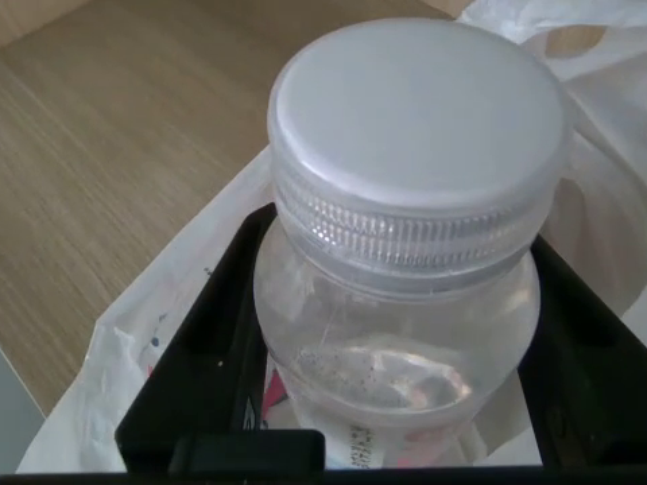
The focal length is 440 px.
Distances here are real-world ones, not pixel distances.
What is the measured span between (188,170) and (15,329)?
0.536 feet

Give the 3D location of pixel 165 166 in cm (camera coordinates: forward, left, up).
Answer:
(36.3, 12.9, 6.2)

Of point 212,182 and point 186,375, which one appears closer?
point 186,375

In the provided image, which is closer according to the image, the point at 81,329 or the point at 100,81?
the point at 81,329

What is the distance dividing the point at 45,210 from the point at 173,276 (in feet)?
0.698

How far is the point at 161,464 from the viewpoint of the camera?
6.9cm

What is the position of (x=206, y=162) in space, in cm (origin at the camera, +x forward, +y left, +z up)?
(36.1, 9.4, 6.5)

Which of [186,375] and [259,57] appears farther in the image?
[259,57]

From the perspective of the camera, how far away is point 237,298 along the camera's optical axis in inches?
3.64

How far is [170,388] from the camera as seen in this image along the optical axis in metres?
0.076

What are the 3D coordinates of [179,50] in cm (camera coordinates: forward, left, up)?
(43.2, 13.9, 18.8)

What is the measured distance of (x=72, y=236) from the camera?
1.113 ft

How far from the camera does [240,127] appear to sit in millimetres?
375

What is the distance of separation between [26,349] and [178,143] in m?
0.188

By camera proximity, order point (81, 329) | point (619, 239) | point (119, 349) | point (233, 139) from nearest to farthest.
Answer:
point (119, 349), point (619, 239), point (81, 329), point (233, 139)

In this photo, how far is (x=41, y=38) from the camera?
18.23 inches

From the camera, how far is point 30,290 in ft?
1.051

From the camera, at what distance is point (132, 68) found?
1.399ft

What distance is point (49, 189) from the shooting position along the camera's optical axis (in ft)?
1.192

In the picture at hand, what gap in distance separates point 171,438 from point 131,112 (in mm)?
389

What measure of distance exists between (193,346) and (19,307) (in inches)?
11.71

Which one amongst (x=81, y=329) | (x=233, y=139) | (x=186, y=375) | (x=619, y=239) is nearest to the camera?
(x=186, y=375)

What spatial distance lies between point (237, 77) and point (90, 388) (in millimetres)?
311
